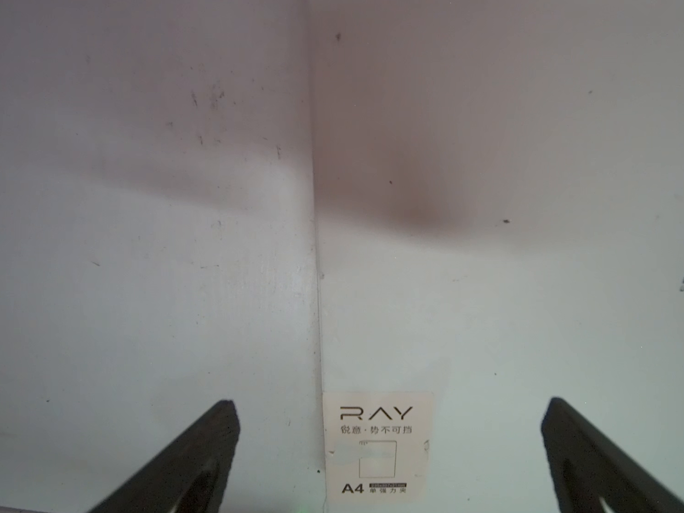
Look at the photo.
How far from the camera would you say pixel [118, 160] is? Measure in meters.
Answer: 0.154 meters.
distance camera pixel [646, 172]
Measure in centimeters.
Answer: Looks like 11.5 centimeters.
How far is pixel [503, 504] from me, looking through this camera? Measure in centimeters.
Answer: Pixel [503, 504] sits about 20.3 centimeters away.
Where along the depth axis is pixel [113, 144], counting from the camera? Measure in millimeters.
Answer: It's roughly 152 millimeters from the lens.
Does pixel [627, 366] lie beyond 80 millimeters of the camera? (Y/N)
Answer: Y
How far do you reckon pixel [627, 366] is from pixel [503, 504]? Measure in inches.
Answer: Around 4.9 inches, point to point.
